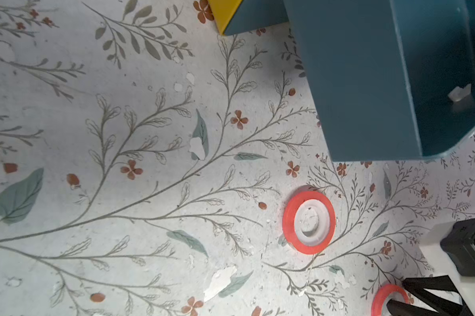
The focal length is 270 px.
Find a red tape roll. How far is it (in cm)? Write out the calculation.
Location: (295, 203)
Edge pixels: (309, 191), (309, 254)
Apparent size = 254 - 191 = 63 px
True size ≈ 5.5 cm
Distance from the camera = focal length × true size / apparent size = 270 × 5.5 / 63 = 23.6 cm
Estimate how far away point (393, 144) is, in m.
0.134
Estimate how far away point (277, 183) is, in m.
0.231
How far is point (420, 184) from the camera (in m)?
0.321
